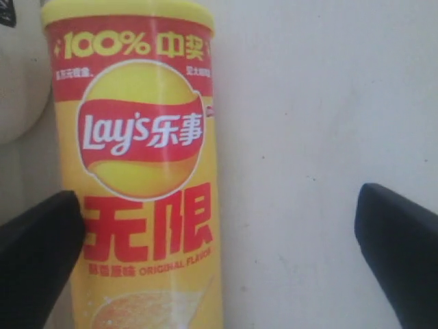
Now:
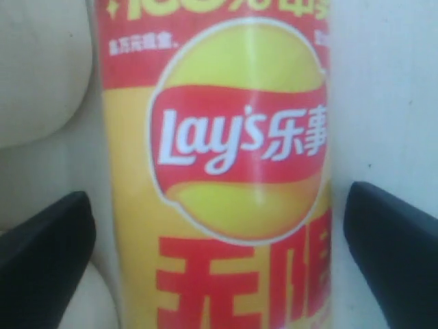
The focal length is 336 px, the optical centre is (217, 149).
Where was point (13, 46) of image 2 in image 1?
out of view
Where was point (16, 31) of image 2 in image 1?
out of view
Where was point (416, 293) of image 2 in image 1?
on the gripper
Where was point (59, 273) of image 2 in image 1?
on the gripper
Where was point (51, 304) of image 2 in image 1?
on the gripper
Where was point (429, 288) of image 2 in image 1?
on the gripper
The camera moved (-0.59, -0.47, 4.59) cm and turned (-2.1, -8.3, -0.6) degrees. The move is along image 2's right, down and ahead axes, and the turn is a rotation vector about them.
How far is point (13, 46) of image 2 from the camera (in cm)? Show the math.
Same point in image 1: out of view, so can't triangulate
Depth ≈ 11.9 cm
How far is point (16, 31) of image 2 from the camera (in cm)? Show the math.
Same point in image 1: out of view, so can't triangulate
Depth ≈ 11.9 cm
